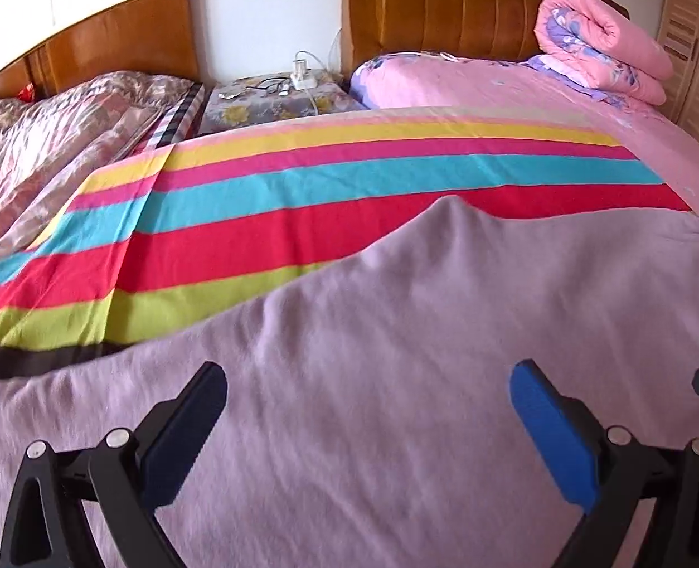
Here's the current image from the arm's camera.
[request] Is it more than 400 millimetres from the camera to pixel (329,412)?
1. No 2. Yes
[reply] 1
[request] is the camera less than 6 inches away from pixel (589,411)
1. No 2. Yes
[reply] 2
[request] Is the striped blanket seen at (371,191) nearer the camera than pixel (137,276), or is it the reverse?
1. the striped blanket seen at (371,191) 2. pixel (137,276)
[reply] 2
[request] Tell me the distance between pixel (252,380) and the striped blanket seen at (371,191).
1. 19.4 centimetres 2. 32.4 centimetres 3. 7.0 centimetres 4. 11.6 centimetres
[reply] 1
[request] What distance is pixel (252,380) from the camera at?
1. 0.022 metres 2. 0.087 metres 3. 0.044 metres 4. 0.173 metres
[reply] 4
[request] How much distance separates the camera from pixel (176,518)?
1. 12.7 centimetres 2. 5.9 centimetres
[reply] 1
